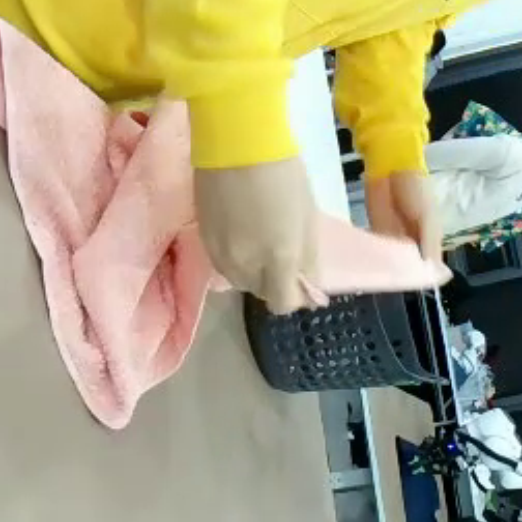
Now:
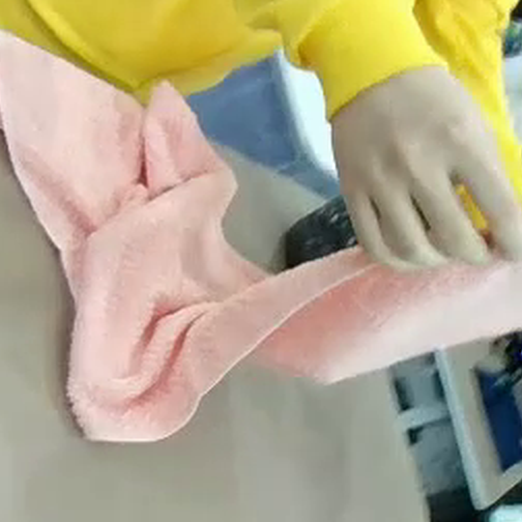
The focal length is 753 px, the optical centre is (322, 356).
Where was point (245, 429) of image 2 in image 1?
[191, 466]
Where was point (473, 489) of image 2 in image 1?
out of view
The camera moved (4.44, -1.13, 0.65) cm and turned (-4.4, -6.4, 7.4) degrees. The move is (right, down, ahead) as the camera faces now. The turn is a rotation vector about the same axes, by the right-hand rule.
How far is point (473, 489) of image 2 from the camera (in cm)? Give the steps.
Match in image 1: out of view, so can't triangulate
Estimated depth ~ 201.3 cm
